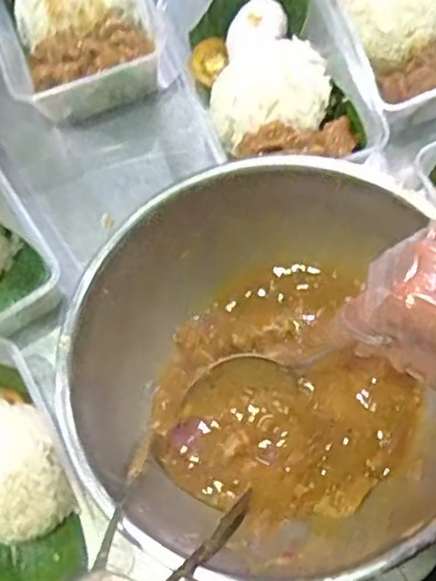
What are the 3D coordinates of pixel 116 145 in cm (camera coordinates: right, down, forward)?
(-7.6, -10.8, 55.8)

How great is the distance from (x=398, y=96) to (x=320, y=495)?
0.29m

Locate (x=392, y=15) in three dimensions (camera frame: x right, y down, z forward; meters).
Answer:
(0.125, -0.191, 0.509)

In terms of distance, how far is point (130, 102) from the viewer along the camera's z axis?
0.56 meters

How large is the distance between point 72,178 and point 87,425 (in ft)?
0.72

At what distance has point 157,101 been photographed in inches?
22.10

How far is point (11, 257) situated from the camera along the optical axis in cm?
53.0

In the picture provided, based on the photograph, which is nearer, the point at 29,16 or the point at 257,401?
the point at 257,401

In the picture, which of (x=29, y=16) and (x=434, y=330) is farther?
(x=29, y=16)

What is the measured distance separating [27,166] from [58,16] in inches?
4.22

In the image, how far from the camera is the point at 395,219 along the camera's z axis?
1.429ft

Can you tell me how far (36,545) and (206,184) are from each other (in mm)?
259

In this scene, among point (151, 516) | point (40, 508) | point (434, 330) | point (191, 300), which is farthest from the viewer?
point (191, 300)

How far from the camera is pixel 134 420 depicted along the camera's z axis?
1.460 ft

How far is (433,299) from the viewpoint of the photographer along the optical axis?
1.030 ft

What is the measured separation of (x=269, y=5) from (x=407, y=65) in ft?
0.35

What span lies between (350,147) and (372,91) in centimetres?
3.9

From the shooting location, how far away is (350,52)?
1.653ft

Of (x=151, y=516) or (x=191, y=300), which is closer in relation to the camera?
(x=151, y=516)

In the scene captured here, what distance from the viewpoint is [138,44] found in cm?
53.8

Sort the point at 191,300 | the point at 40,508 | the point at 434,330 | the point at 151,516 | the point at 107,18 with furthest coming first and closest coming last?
the point at 107,18
the point at 191,300
the point at 40,508
the point at 151,516
the point at 434,330

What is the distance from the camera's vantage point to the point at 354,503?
42.1 cm

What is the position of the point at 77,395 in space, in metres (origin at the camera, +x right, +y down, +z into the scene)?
(-0.081, 0.062, 0.404)
